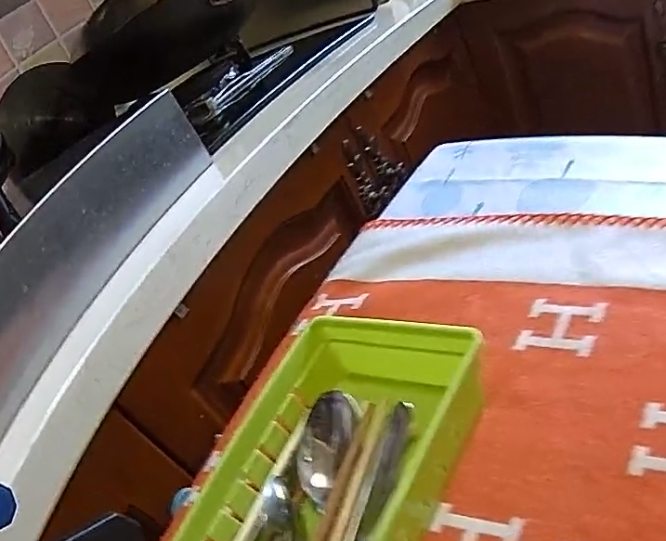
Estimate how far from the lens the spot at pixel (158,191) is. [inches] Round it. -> The camera is 19 inches from the spot at pixel (158,191).
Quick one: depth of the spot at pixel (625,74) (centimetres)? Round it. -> Estimated at 81 centimetres.
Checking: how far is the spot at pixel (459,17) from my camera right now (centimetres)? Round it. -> Approximately 89 centimetres.
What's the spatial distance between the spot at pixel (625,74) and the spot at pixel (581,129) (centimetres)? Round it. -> It comes to 14 centimetres.
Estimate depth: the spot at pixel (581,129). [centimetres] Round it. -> 92 centimetres from the camera.
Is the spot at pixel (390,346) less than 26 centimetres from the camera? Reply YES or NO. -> NO
